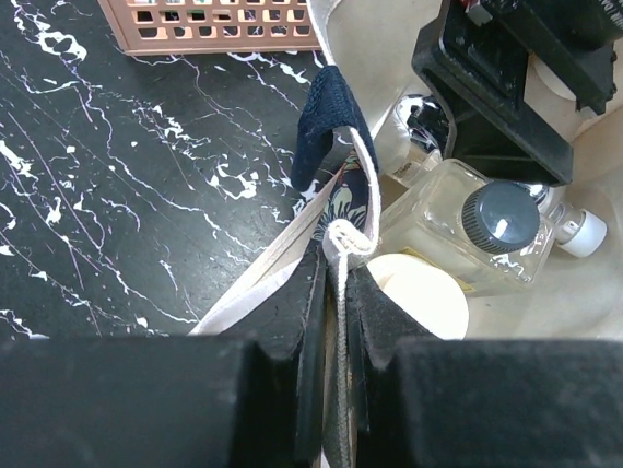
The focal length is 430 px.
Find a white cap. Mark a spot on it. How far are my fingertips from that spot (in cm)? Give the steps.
Where the fingertips would meet: at (336, 263), depth ≈ 14.9 cm
White cap: at (586, 241), depth ≈ 28.8 cm
Ahead = object depth - fingertip depth = 28.8 - 14.9 = 13.9 cm
Right of the fingertips ≈ 16.7 cm
Down from the fingertips ≈ 0.3 cm
Total distance = sqrt(ahead^2 + right^2 + down^2) = sqrt(13.9^2 + 16.7^2 + 0.3^2) = 21.7 cm
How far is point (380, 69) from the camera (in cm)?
29.1
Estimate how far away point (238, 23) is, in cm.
36.4
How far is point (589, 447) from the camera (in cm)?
2.9
